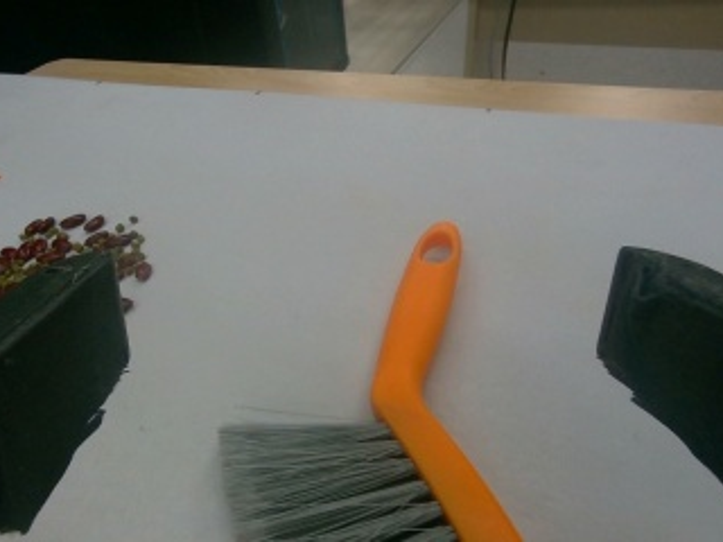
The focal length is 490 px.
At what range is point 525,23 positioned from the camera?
134.2 cm

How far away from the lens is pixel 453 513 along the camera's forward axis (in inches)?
6.19

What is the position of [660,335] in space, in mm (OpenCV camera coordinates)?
(43, 9, 74)

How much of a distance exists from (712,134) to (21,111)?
0.58 m

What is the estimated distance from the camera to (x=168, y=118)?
41.9cm

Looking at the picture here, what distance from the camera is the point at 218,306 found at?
0.795ft

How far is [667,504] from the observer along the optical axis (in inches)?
6.36

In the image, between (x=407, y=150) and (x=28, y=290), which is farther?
(x=407, y=150)

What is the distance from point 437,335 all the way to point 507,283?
0.05 m

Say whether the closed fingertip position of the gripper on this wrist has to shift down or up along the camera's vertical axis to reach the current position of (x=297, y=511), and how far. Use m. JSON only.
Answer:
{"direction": "down", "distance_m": 0.075}

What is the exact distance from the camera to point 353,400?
0.646ft

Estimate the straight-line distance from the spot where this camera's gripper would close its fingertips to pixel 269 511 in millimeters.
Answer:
98

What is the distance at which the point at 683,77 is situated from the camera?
1.26m

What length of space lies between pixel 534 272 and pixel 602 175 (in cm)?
9.9

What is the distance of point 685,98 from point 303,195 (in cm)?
30.9

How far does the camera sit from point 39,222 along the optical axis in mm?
312

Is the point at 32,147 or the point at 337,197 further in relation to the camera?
the point at 32,147

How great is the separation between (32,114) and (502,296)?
0.48 metres

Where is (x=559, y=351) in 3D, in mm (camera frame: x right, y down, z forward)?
(81, 33, 207)

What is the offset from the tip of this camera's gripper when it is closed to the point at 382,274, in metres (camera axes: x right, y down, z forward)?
(0.010, -0.005, 0.137)

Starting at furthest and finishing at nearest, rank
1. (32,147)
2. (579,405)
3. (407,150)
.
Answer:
1. (32,147)
2. (407,150)
3. (579,405)

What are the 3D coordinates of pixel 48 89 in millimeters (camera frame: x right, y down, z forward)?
(-339, -197, 506)

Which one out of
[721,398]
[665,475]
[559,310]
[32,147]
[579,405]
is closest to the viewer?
[721,398]

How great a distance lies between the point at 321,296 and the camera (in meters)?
0.24

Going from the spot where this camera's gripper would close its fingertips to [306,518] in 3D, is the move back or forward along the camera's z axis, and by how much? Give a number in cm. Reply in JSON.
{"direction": "forward", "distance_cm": 5.0}

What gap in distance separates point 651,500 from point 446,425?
6.7 cm

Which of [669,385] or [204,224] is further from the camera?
[204,224]
